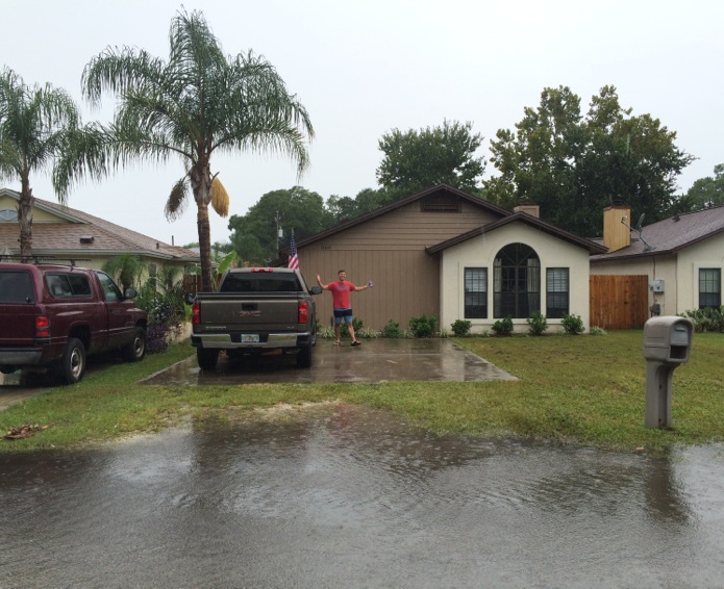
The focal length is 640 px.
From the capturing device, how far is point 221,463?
558 cm

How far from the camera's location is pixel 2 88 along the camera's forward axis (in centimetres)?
1633

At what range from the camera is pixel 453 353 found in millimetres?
13812

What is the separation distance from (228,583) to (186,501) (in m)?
1.39

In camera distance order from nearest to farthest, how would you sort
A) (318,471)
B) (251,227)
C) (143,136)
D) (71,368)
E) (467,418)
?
(318,471)
(467,418)
(71,368)
(143,136)
(251,227)

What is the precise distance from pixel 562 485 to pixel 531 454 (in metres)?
0.88

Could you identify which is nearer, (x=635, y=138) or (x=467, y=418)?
(x=467, y=418)

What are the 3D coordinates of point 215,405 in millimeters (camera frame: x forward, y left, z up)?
(8031, 1850, -1397)

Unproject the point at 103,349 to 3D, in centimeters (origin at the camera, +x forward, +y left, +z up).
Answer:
(1115, 452, -96)

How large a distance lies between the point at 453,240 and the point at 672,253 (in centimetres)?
767

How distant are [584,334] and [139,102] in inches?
528

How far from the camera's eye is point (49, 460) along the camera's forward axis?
568cm

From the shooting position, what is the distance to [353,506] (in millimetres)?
4500

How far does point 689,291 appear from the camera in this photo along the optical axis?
20422 millimetres

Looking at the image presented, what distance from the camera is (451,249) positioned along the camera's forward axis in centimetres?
1830

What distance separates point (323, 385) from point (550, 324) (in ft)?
36.0

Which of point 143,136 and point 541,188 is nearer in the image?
point 143,136

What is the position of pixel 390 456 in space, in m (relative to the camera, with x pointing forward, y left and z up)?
(5.79, -0.26, -1.47)

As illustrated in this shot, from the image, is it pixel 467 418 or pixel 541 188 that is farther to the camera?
pixel 541 188

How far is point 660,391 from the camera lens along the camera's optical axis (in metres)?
6.54

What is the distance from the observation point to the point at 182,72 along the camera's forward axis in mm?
15102

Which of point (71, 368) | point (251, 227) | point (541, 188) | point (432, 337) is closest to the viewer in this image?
point (71, 368)

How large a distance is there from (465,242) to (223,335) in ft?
31.6
